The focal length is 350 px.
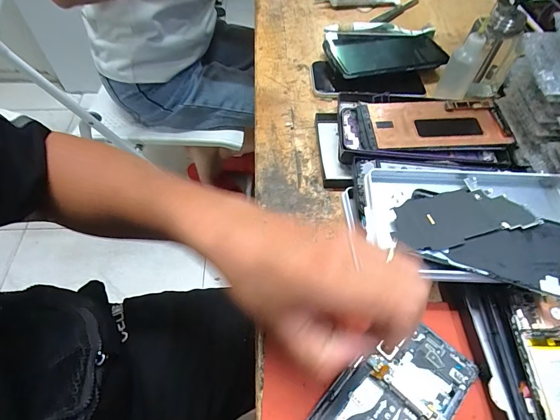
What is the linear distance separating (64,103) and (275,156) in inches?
20.42

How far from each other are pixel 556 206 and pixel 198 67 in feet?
2.150

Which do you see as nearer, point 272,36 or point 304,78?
point 304,78

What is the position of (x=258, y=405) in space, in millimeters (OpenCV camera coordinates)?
(-16, 144, 255)

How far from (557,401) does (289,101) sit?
1.239ft

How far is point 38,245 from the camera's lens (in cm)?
105.0

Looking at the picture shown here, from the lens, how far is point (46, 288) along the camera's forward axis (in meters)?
0.364

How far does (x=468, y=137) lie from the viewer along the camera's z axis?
357mm

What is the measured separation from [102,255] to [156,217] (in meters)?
0.932

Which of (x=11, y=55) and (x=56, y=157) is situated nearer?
(x=56, y=157)

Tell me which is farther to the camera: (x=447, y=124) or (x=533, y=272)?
(x=447, y=124)

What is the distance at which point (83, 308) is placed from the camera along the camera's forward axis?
1.160 ft

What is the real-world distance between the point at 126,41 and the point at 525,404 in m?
0.745

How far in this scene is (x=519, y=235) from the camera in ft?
0.912

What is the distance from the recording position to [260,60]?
47.6 cm

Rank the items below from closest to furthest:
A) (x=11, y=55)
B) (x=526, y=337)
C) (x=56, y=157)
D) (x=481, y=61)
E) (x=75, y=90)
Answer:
(x=526, y=337) → (x=56, y=157) → (x=481, y=61) → (x=11, y=55) → (x=75, y=90)

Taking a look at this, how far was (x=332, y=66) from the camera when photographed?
17.77 inches

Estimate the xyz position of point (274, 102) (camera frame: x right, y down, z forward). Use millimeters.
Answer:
(-7, -136, 436)

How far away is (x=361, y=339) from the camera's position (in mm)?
199

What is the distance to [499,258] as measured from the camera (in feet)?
0.872

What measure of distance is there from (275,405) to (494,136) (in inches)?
12.99

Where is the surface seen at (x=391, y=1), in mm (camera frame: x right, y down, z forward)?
(178, -333, 551)

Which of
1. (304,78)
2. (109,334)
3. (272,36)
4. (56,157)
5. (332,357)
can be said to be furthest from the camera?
(272,36)
